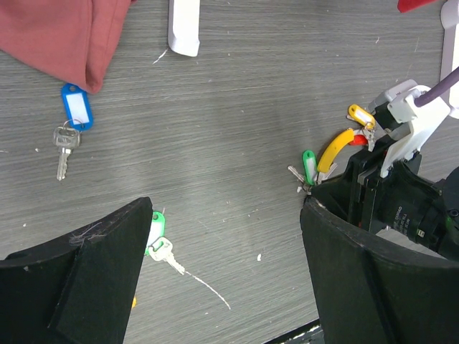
Which of the green tag at [158, 221] and the cloth at [67, 39] is closer to the fingertips of the robot arm? Reply in plain English. Pretty sure it's the green tag.
Identify whether the yellow-tagged key at [357, 114] is left or right of the gripper in the image. Reply in plain English. Right, as far as I can tell.
How far forward, along the gripper's axis, is the blue-tagged key at [75, 100] from the tips of the jaws? [cm] Round it. Reply in plain English. 15cm from the fingertips.
Tell me which way, left or right, the TCP should go for the blue-tagged key at [75, 100]. Reply in plain English. From what I can see, left.
